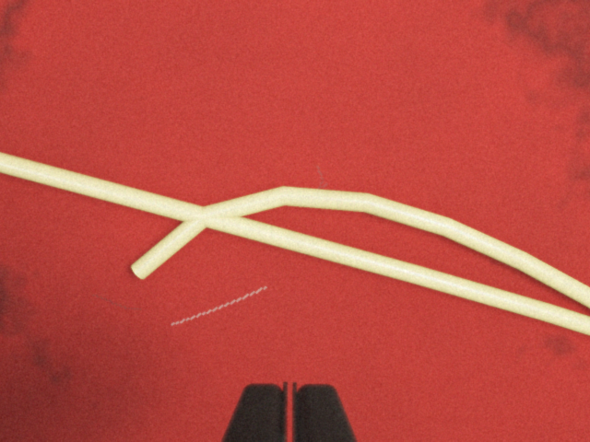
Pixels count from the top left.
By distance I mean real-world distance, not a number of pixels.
Input: Quick check: how far is pixel <103, 54> from pixel <568, 64>? Roughly is fine.
Output: 14 cm
Input: distance pixel <178, 184> and pixel <296, 185>
Roughly is fine.
Output: 4 cm
Input: Tell me the distance from the viewpoint to pixel <103, 54>. Roughly is fine.
Output: 19 cm
